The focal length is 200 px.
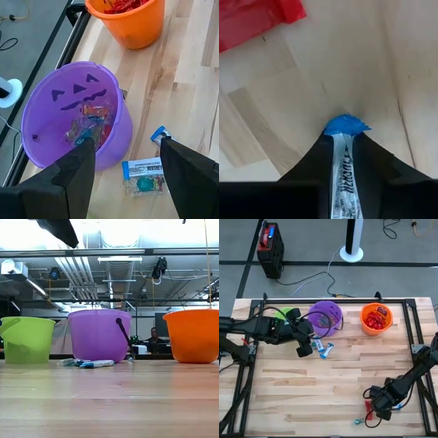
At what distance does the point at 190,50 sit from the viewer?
420 mm

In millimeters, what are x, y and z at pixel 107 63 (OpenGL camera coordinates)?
(-5, 113, -483)

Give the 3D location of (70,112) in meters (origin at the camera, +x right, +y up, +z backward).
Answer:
(-0.083, -0.006, -0.418)

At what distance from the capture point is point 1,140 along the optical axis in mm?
1664

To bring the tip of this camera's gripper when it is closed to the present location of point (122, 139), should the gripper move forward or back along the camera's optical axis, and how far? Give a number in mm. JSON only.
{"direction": "forward", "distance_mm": 202}

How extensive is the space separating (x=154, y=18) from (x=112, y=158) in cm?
27.2

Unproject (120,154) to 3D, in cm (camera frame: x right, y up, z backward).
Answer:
(1.9, -8.0, -34.7)

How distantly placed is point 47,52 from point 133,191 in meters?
1.80

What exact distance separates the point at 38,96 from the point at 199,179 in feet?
1.07

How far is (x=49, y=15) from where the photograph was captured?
6.899 ft

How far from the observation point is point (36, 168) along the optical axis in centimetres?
43.7

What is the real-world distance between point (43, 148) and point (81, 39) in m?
0.34

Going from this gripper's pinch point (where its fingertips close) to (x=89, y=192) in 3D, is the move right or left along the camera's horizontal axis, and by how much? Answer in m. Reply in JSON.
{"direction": "left", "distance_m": 0.020}

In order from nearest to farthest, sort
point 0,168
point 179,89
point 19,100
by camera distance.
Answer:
point 179,89
point 0,168
point 19,100

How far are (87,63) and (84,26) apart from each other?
11.08 inches

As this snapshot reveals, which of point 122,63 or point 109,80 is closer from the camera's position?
point 109,80

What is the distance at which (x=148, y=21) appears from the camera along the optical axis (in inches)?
14.73

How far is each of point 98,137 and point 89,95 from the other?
3.53 inches

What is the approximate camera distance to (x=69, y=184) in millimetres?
61

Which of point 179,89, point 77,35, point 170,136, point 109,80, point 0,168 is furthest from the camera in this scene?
point 0,168

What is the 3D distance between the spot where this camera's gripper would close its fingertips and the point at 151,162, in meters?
0.26

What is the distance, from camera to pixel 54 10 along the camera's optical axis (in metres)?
2.11

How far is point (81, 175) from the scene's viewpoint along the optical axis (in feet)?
0.24

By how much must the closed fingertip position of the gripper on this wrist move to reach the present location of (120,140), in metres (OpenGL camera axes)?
(0.006, -0.027, -0.194)

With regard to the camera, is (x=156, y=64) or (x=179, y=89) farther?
(x=156, y=64)

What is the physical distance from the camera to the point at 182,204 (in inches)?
3.20

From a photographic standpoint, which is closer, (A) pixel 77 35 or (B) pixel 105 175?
(B) pixel 105 175
